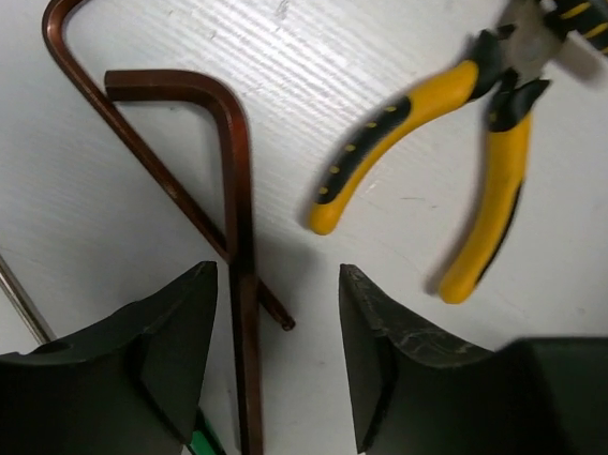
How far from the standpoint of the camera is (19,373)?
4.3 cm

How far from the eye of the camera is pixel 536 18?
0.156m

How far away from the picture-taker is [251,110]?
0.152m

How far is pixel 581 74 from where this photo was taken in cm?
17.6

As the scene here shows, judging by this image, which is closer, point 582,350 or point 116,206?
point 582,350

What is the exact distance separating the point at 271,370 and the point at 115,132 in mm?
116

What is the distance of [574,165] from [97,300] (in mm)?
208

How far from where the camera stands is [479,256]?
173 millimetres

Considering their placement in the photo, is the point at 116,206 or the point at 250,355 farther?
the point at 250,355

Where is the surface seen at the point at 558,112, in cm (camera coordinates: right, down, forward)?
(10.7, -4.8, 17.8)

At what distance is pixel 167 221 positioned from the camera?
156mm

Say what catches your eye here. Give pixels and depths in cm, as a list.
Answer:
- counter [385,29]: 15.4 cm
- pliers [406,131]: 15.5 cm
- table [310,41]: 15.0 cm
- hex keys [235,179]: 14.2 cm

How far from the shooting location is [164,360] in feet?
0.293

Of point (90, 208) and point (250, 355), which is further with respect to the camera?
point (250, 355)

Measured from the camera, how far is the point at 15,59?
5.20 inches

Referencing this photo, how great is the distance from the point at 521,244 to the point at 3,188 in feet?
0.691

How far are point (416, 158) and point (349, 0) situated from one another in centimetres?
6.4

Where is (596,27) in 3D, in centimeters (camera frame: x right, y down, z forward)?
(10.1, -6.9, 14.6)
